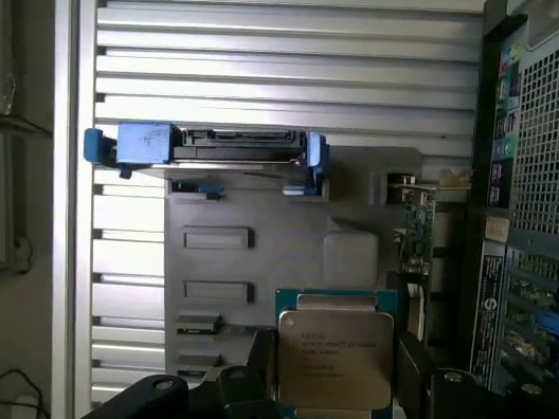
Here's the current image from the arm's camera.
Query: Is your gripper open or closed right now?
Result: Closed on an object
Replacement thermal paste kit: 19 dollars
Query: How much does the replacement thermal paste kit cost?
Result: 19 dollars
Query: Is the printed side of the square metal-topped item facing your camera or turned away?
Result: Facing the camera
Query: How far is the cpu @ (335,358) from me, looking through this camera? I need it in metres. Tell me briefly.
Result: About 0.135 metres from the camera.
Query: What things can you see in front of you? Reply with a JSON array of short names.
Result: ["cpu", "grey tray with slots", "black and blue slotted part", "green circuit board", "ridged metal surface", "black mesh panel", "black gripper fingers"]
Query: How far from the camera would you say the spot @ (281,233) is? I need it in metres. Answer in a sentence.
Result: The depth is 0.355 metres.
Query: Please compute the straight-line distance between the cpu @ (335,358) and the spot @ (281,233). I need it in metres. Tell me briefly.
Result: Best guess: 0.223 metres.
